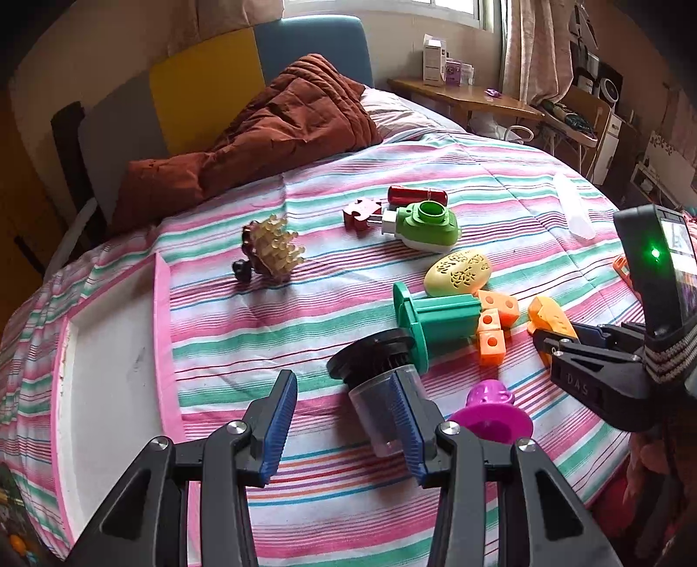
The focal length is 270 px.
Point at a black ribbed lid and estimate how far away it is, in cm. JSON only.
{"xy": [383, 351], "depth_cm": 14.8}
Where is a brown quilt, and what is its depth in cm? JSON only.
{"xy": [308, 117], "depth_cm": 38.5}
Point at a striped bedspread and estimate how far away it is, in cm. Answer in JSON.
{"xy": [342, 507], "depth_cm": 13.2}
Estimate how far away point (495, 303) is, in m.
0.193
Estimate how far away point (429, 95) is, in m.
0.711
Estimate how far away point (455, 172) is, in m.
0.357
